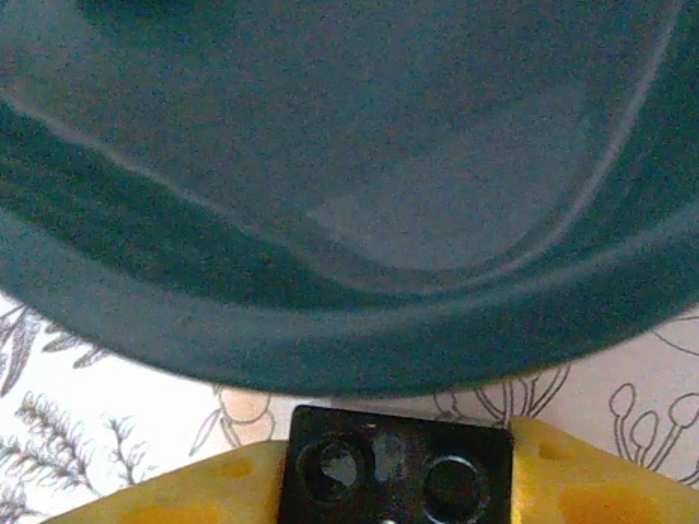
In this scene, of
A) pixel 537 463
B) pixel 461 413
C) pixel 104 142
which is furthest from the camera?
pixel 104 142

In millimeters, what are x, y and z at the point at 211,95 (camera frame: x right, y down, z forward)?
(-28, -34, 120)

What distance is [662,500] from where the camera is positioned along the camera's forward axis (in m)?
0.067

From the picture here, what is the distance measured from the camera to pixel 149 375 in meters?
0.113

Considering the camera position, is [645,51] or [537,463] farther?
[645,51]

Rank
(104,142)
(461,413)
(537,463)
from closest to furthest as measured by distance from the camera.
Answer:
1. (537,463)
2. (461,413)
3. (104,142)

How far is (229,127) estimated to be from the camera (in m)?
0.117

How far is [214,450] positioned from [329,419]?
1.27 inches

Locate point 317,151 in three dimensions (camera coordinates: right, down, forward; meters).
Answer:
(-0.006, -0.021, 0.112)

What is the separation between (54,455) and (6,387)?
0.058 ft

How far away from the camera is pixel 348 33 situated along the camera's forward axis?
116mm

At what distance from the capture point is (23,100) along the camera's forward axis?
5.12 inches

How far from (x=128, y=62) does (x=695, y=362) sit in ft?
0.405

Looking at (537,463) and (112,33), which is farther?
(112,33)

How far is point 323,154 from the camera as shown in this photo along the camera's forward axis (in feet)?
0.367

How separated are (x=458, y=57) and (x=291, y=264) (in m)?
0.051

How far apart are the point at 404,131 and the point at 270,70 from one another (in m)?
0.031

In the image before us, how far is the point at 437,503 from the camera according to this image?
0.080 metres

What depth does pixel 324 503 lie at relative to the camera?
8.1 cm

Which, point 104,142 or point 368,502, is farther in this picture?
point 104,142

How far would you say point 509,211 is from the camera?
10.3 cm

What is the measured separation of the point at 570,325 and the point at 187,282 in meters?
0.030

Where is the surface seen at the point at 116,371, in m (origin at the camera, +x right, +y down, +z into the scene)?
(-0.044, 0.021, 0.115)
